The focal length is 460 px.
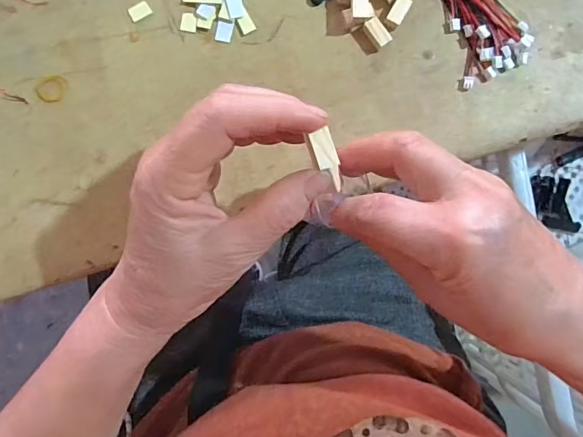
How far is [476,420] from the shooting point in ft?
1.046

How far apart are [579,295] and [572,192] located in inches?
24.99

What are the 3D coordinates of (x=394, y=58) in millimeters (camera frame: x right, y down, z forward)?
(74, -115, 313)

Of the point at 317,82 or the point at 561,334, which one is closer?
the point at 561,334

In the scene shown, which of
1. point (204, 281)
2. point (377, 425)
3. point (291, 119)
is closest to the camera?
point (291, 119)

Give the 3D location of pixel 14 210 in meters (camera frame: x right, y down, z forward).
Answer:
(-0.177, -0.006, 0.302)

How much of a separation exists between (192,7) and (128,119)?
90 mm

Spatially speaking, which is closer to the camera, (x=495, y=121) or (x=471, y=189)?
(x=471, y=189)

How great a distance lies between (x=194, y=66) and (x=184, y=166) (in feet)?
0.471

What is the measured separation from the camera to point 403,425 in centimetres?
29.6

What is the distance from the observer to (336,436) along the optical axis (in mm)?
296

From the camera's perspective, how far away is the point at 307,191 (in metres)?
0.206

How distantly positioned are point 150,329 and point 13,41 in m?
0.221

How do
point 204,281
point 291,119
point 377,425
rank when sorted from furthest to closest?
point 377,425
point 204,281
point 291,119

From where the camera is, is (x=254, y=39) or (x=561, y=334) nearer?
(x=561, y=334)

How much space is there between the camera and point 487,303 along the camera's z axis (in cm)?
19.5

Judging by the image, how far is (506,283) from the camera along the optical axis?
0.190 meters

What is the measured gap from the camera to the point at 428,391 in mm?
332

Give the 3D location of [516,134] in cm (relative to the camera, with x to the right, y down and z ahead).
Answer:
(16.0, -6.1, 31.4)

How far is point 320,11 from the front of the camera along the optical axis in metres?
0.311

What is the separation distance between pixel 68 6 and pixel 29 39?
3.3 centimetres

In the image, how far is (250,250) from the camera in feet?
0.688
